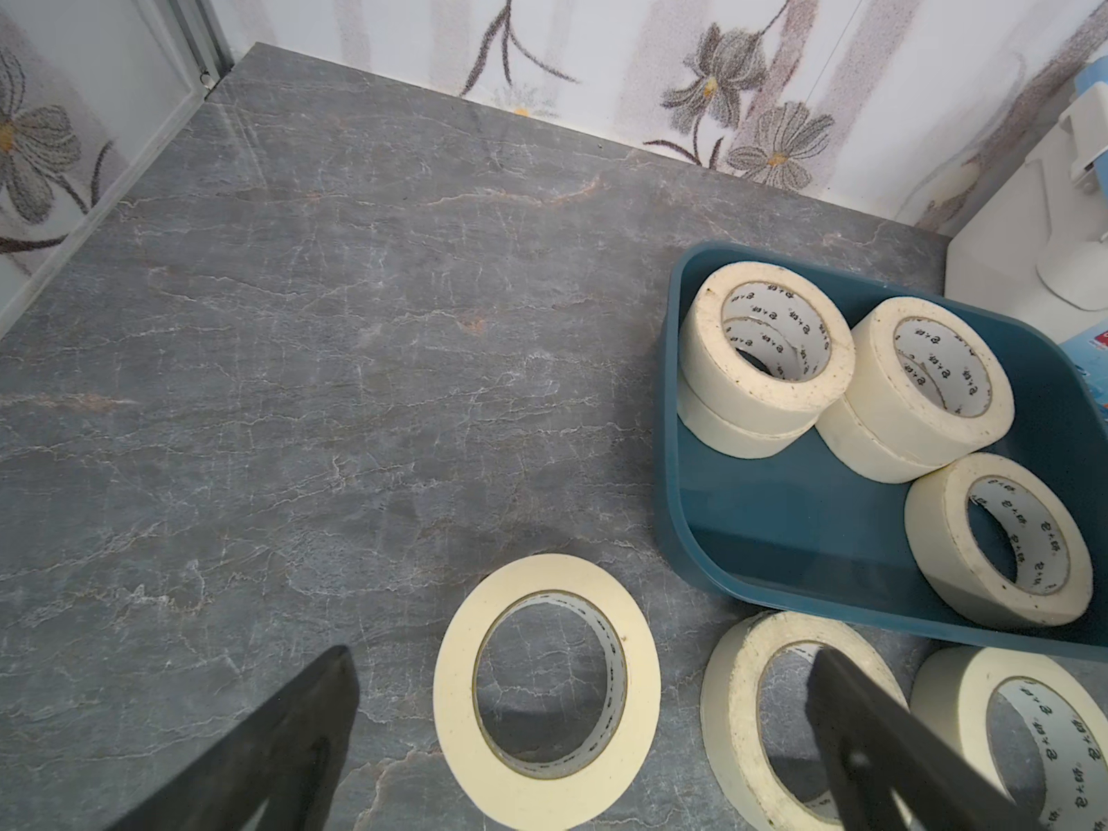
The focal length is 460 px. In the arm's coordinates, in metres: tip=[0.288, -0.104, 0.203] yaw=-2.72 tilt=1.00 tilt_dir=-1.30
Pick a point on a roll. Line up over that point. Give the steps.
Roll: pixel (530, 794)
Where the gripper would land: (498, 683)
Offset right in the picture: about 0.015 m
Offset up in the picture: about -0.043 m
Picture right, in the arm's axes = (cos(yaw), sin(yaw)) = (cos(-2.72), sin(-2.72)) = (-0.912, -0.409)
Picture up, in the arm's axes = (-sin(yaw), cos(yaw)) = (0.409, -0.912)
Move = offset right * picture right + offset up * picture up = 0.015 * (-0.912, -0.409) + (-0.043) * (0.409, -0.912) = (-0.031, 0.033) m
Goal = tip + move = (0.288, -0.104) + (-0.031, 0.033) = (0.257, -0.071) m
Distance to move = sqrt((-0.031)^2 + 0.033^2) = 0.045 m
Lined up already (within 0.02 m)? 0.045 >= 0.02, so no
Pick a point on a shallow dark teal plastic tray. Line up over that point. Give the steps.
Shallow dark teal plastic tray: pixel (780, 532)
Where the gripper would land: (498, 683)
Offset right in the picture: about 0.192 m
Offset up in the picture: about 0.089 m
Picture right, in the arm's axes = (cos(yaw), sin(yaw)) = (cos(-2.72), sin(-2.72)) = (-0.912, -0.409)
Picture up, in the arm's axes = (-sin(yaw), cos(yaw)) = (0.409, -0.912)
Move = offset right * picture right + offset up * picture up = 0.192 * (-0.912, -0.409) + 0.089 * (0.409, -0.912) = (-0.139, -0.160) m
Goal = tip + move = (0.288, -0.104) + (-0.139, -0.160) = (0.149, -0.264) m
Distance to move = sqrt((-0.139)^2 + (-0.160)^2) = 0.212 m
Lined up already (within 0.02 m)? 0.212 >= 0.02, so no
